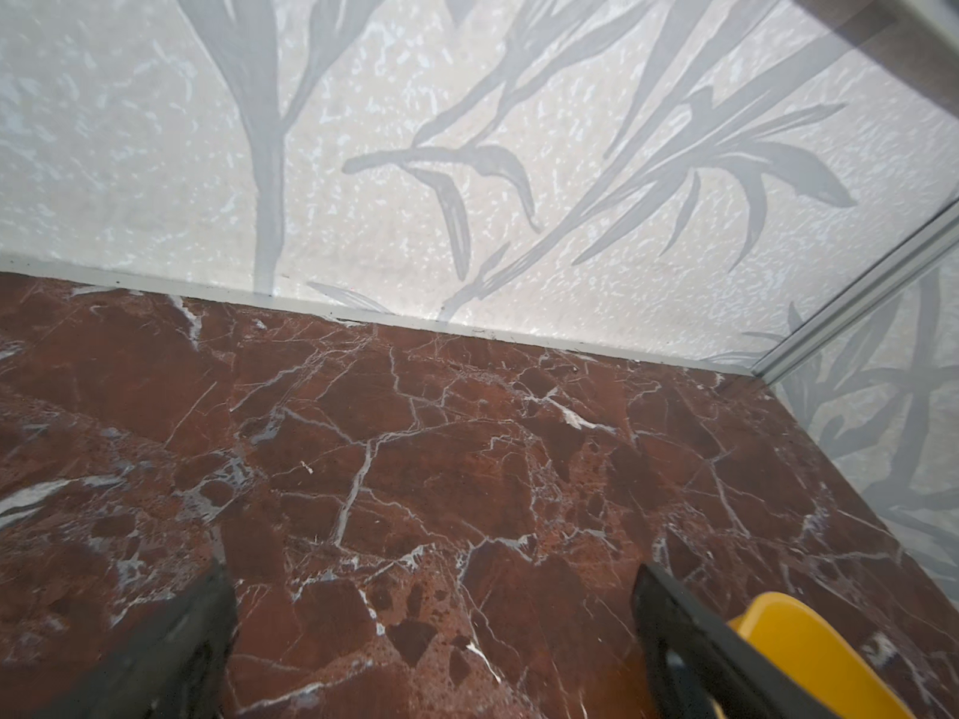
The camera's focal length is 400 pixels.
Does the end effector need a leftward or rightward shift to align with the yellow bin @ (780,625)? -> right
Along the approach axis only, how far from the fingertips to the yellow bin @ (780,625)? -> ~11.7 cm
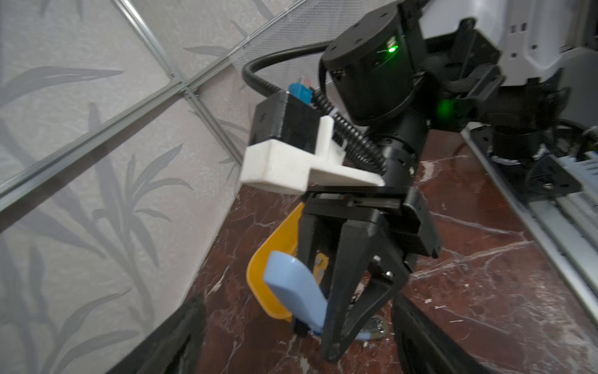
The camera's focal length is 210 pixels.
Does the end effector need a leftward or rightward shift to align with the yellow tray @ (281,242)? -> left
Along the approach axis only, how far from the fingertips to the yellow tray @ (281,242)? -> ~30.7 cm
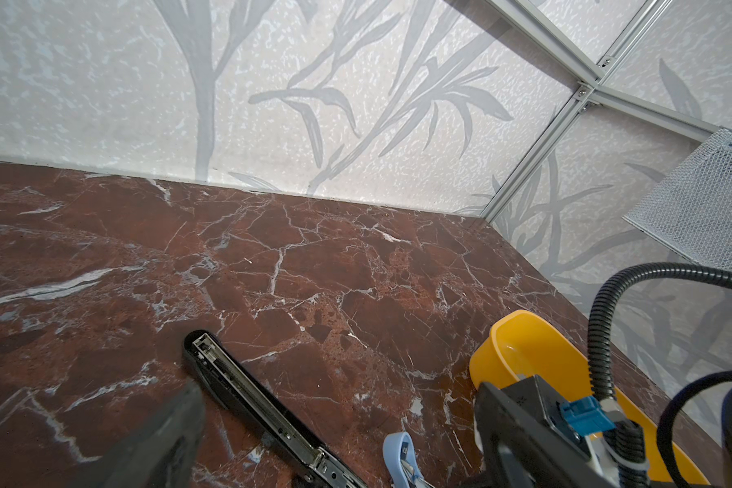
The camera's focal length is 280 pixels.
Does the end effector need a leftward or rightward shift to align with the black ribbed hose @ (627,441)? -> right
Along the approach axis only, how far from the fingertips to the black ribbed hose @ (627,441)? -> ~1.8 cm
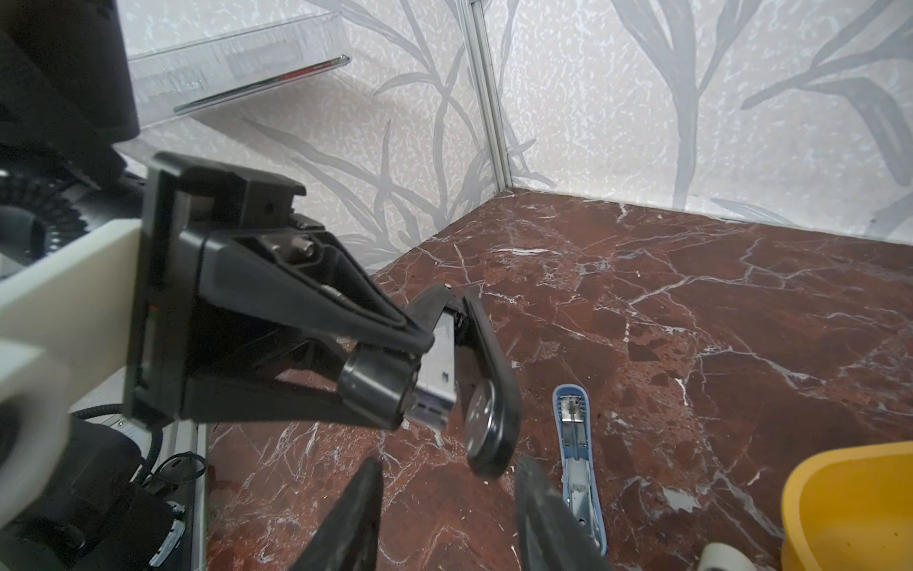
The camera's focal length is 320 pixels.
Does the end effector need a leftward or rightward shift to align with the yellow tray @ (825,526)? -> right
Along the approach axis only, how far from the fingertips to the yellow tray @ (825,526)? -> ~4.1 cm
